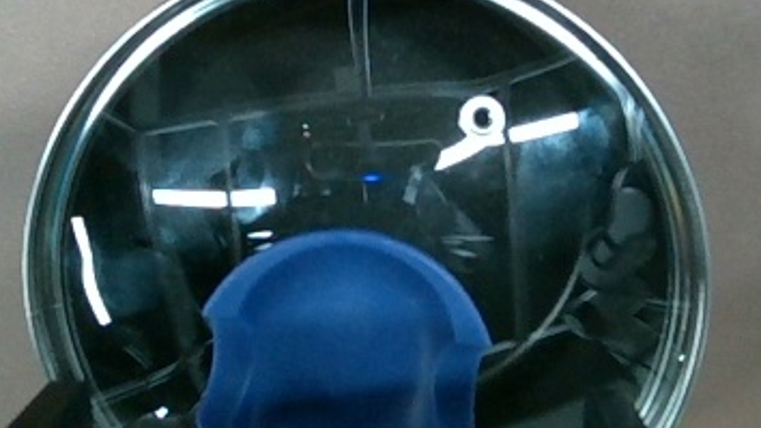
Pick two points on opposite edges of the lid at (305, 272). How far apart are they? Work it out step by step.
Real size ≈ 17.0 cm
Endpoints: (26, 272), (706, 272)
Size in pixels = 706 − 26 = 680 px
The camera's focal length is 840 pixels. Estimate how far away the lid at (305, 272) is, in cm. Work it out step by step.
Distance from the camera = focal length × real size ÷ size in pixels = 840 × 17.0 ÷ 680 = 21.0 cm
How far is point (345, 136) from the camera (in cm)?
19.2
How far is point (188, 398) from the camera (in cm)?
21.6
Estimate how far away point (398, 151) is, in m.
0.192
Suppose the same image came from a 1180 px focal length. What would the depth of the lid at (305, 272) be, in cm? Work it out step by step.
Distance from the camera = focal length × real size ÷ size in pixels = 1180 × 17.0 ÷ 680 = 29.5 cm
